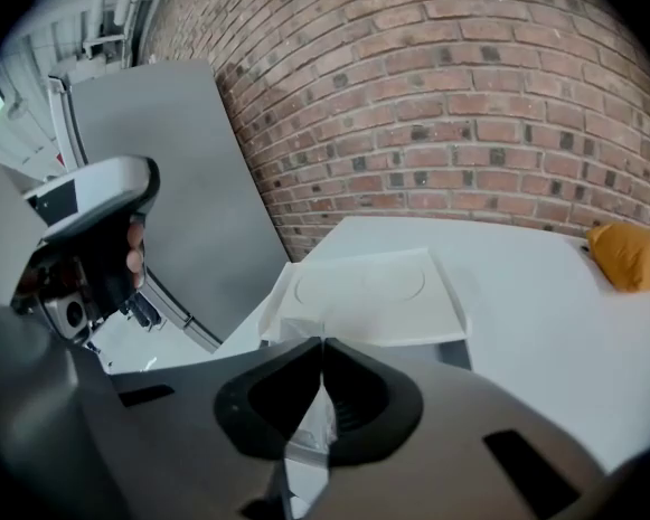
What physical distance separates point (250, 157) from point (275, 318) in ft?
2.362

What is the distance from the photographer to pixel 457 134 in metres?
0.274

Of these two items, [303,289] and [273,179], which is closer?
[303,289]

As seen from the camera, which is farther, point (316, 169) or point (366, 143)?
point (316, 169)

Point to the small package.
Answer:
(309,419)

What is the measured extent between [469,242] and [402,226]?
0.588 feet

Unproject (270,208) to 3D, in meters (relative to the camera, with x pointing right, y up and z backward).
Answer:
(-0.269, 0.253, -0.787)

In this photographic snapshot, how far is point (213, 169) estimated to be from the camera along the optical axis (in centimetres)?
47.3

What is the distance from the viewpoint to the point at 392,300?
0.192 meters

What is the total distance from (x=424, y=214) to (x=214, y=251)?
0.687 m

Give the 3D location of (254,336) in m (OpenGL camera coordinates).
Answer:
(-0.133, -0.145, -0.292)

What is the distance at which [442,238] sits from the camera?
1.180 feet

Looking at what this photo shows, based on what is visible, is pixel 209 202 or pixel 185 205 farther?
pixel 209 202

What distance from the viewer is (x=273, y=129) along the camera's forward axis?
0.495 meters

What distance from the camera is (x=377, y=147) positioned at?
1.287 ft

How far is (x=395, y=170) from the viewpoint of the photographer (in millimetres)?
410

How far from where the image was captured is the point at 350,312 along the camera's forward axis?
197 millimetres

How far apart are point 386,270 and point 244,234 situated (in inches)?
22.58
